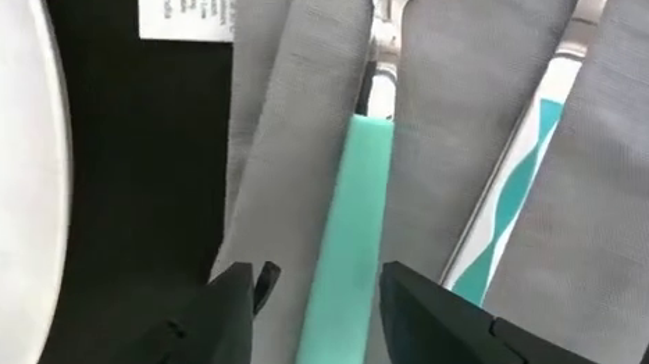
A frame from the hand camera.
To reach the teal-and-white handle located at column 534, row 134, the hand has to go right.
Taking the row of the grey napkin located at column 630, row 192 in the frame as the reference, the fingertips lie below it.
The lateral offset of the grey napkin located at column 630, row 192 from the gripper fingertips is 7.8 centimetres to the right.
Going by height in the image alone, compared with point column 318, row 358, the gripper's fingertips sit higher.
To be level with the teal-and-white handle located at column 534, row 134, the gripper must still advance 1.4 centimetres.
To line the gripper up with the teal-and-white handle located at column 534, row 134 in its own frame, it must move 3.5 centimetres up.
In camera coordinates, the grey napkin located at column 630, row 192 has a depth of 11.6 centimetres.
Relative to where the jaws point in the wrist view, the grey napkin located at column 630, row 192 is 2.0 centimetres up.
